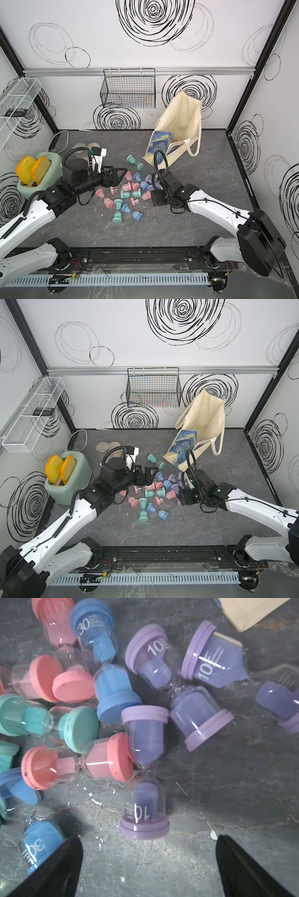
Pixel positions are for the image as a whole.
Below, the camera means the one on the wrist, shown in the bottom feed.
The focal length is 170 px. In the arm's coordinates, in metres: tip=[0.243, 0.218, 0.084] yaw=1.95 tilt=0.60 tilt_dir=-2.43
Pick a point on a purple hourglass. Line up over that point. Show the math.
Purple hourglass: pixel (144, 802)
Where the gripper would land: (162, 820)
Gap right in the picture: about -0.014 m
Gap up in the picture: about 0.014 m
Picture right, in the arm's axes = (cos(yaw), sin(yaw)) = (cos(1.95), sin(1.95)) = (-0.370, 0.929)
Picture up, in the arm's axes = (-sin(yaw), cos(yaw)) = (-0.929, -0.370)
Move = gap right * picture right + gap up * picture up = -0.014 * (-0.370, 0.929) + 0.014 * (-0.929, -0.370) = (-0.008, -0.018) m
New position = tip + move = (0.243, 0.218) + (-0.008, -0.018) = (0.235, 0.200) m
Distance to move = sqrt((-0.008)^2 + (-0.018)^2) = 0.01970 m
Lined up before moving (within 0.02 m)? 0.01970 < 0.02, so yes
